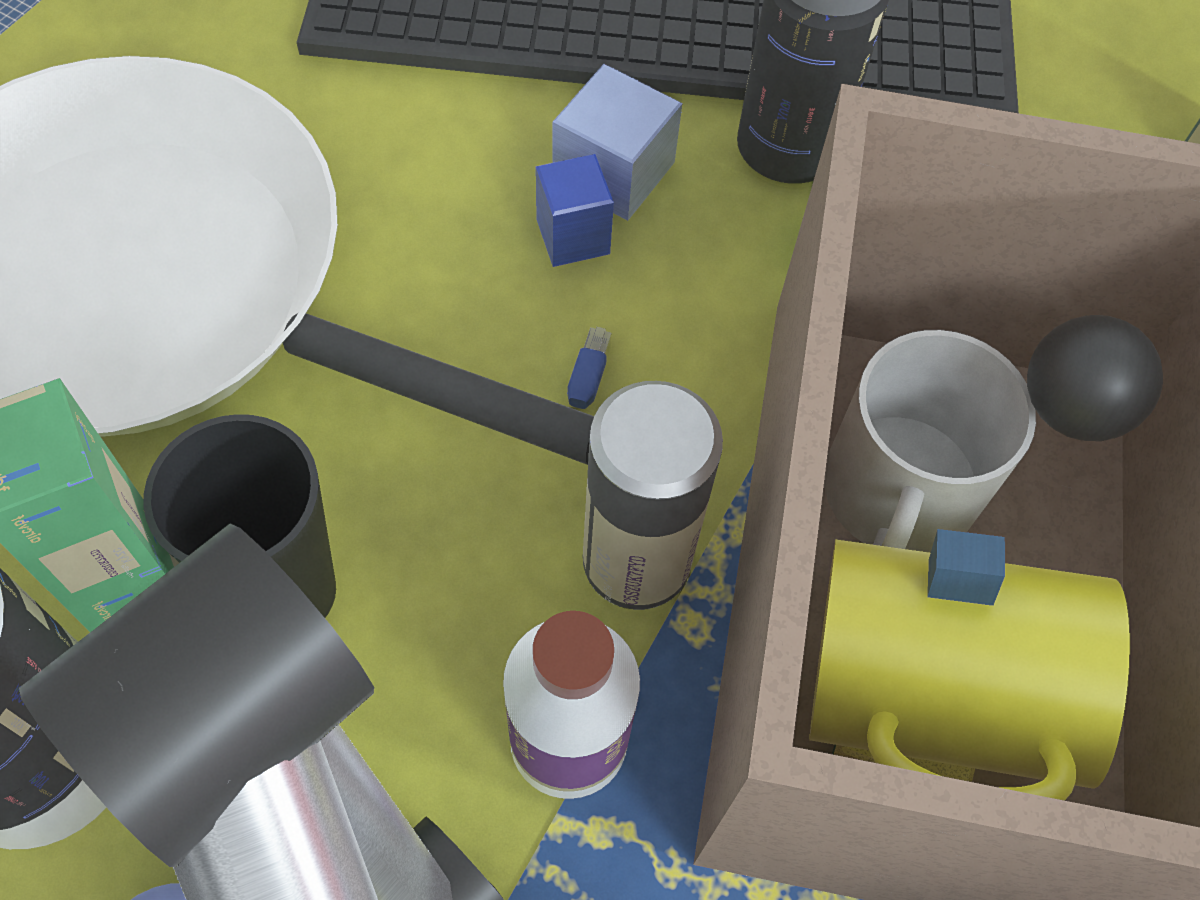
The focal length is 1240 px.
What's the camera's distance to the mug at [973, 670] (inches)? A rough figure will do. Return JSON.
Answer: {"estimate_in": 19}
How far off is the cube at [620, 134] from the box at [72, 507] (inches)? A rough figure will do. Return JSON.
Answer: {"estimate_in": 14}
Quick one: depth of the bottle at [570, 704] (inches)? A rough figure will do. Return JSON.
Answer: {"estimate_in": 18}
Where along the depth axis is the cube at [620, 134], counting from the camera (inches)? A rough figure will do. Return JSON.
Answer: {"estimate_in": 26}
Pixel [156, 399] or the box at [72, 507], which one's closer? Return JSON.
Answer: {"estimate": "box at [72, 507]"}
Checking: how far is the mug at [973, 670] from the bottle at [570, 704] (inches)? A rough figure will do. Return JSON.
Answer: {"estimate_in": 6}
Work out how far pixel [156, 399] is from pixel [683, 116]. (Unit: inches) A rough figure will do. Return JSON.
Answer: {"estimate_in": 14}
